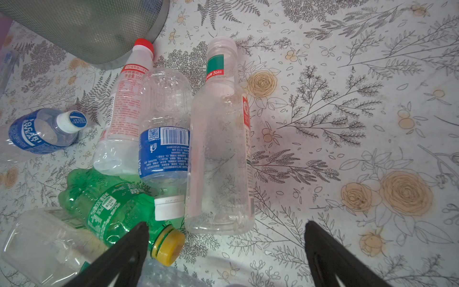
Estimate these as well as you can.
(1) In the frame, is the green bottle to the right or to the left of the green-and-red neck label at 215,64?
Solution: Left.
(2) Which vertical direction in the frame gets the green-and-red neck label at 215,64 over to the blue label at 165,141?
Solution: Down.
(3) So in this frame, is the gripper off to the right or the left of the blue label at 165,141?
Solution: Right.
